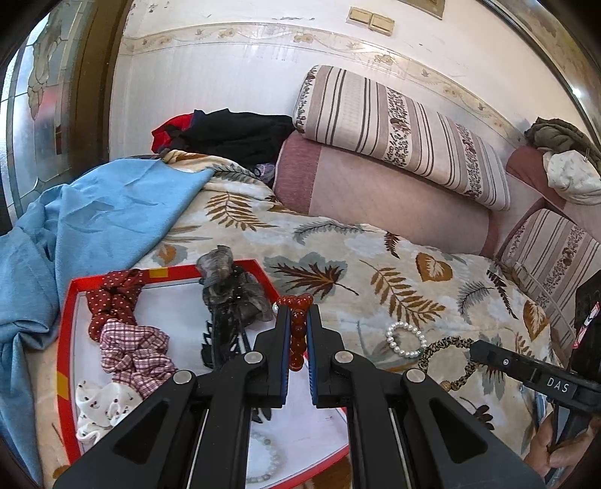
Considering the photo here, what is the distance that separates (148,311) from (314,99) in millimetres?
556

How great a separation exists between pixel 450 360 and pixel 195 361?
35.1 centimetres

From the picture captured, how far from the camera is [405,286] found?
1.317 ft

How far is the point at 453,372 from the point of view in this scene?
25.3 centimetres

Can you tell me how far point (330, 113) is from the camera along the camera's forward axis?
47.6 cm

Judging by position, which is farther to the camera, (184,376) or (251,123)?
(251,123)

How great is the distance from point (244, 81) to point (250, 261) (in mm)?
734

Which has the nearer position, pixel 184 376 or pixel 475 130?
pixel 184 376

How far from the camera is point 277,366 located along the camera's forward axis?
7.5cm

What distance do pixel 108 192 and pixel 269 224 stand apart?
38.9cm

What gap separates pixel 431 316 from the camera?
33.8 cm

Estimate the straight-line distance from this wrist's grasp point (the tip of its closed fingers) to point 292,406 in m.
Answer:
0.12

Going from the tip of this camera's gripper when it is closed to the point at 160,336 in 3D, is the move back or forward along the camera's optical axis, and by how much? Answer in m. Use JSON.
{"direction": "forward", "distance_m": 0.049}

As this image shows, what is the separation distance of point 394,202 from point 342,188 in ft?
0.50

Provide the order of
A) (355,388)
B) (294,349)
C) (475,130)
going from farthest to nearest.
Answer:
1. (475,130)
2. (294,349)
3. (355,388)

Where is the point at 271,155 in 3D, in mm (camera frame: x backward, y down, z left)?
(-627, -281, 81)

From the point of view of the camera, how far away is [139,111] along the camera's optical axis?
71.0 cm

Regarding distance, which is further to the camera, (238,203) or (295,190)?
(295,190)

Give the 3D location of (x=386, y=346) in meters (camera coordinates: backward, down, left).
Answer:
(-0.279, 0.127, -0.119)

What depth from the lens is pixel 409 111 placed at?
1.735 ft

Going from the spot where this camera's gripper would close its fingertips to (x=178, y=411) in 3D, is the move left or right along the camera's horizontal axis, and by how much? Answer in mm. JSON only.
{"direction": "left", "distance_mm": 35}

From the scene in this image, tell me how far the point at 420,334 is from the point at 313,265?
8.30 inches

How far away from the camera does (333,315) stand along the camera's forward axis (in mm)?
303

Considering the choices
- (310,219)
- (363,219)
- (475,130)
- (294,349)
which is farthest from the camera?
(475,130)

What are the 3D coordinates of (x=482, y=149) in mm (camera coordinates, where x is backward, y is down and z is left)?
(-549, -354, -635)

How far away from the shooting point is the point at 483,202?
1.748 feet

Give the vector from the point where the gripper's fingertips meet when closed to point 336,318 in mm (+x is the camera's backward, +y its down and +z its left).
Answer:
(-167, 54, -50)
